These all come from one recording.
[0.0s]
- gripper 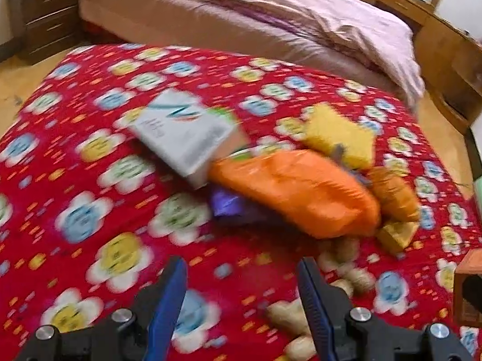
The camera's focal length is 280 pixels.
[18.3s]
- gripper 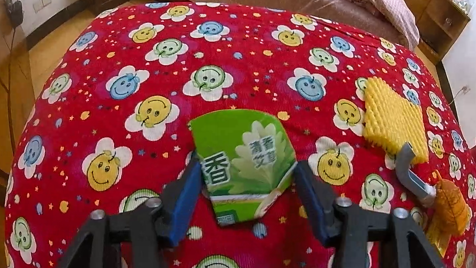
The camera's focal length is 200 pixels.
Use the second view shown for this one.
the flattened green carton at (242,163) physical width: 54 millimetres
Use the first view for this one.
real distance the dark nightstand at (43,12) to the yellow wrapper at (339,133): 1735 millimetres
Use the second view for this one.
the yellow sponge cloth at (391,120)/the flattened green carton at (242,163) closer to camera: The flattened green carton
